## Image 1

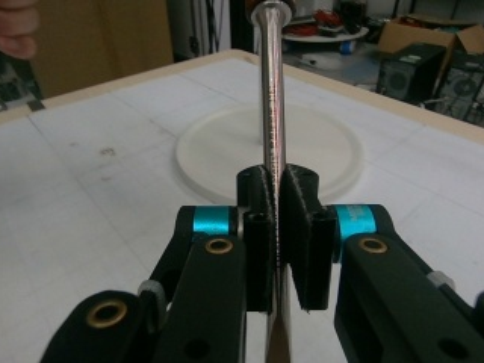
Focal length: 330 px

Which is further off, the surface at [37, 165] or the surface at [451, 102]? surface at [451, 102]
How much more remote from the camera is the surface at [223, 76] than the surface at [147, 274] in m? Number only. 0.333
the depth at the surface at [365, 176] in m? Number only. 0.340
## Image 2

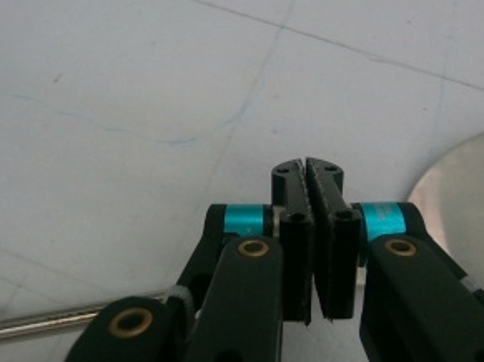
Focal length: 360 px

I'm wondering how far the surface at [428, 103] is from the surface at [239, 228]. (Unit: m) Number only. 0.106
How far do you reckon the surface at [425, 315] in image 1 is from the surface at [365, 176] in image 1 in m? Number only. 0.308
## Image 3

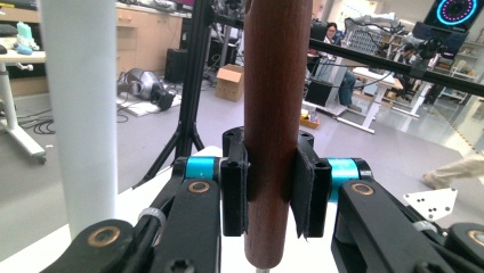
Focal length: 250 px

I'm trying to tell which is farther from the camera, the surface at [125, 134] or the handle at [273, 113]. surface at [125, 134]
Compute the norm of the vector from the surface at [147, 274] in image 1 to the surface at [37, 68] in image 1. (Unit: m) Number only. 1.663
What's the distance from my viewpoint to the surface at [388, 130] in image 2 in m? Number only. 0.136
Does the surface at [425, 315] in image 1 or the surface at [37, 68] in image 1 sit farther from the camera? surface at [37, 68] in image 1
